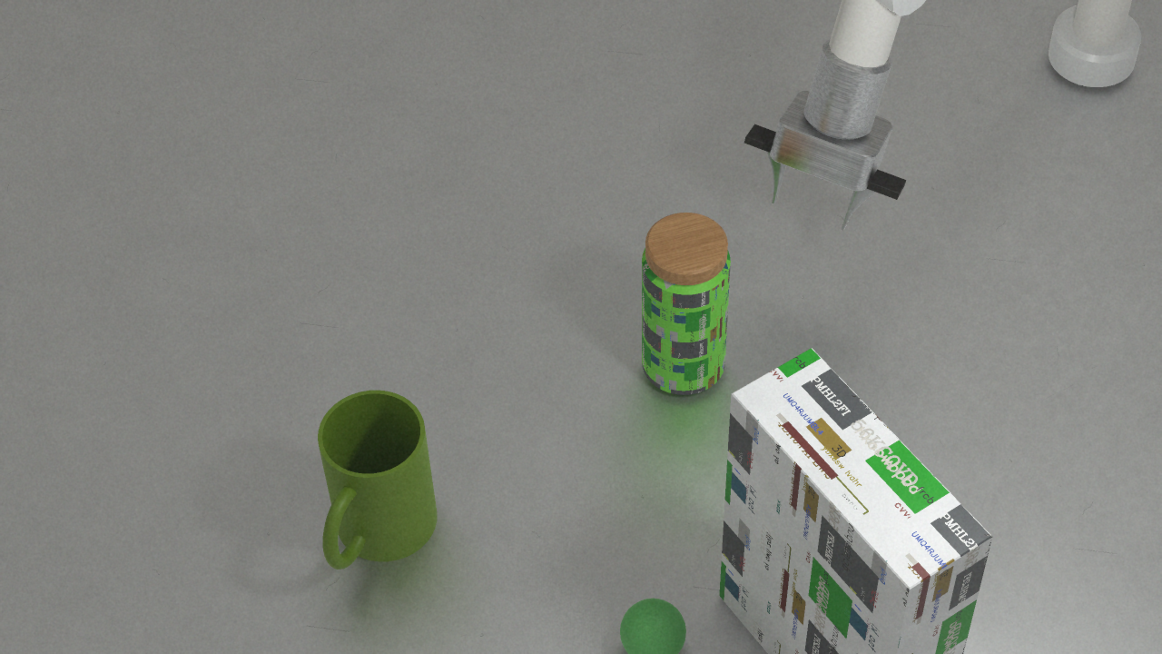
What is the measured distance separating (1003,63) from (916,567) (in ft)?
2.225

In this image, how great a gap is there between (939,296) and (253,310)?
510mm

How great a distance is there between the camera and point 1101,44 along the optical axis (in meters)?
1.616

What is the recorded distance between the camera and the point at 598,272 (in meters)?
1.529

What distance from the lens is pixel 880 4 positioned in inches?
52.10

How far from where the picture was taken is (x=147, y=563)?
4.521ft

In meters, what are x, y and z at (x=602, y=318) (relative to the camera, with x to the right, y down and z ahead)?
(0.016, -0.006, 1.502)

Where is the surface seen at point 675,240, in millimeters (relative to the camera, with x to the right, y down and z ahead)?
(64, -58, 1364)

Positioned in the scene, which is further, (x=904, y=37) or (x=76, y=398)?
(x=904, y=37)

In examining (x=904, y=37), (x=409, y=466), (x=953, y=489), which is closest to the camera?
(x=409, y=466)

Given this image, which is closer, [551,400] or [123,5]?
[551,400]

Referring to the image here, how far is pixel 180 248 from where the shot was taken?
1554 mm

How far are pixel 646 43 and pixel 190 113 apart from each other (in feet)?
1.241

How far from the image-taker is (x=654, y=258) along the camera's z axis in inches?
53.35

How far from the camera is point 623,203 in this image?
5.156 feet

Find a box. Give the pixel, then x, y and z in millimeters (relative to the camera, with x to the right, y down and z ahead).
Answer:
(840, 526), at (144, 111, 1129)

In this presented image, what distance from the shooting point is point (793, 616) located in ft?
4.109

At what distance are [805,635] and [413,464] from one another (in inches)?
10.74

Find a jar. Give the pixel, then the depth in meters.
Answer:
(684, 302), 1.367 meters
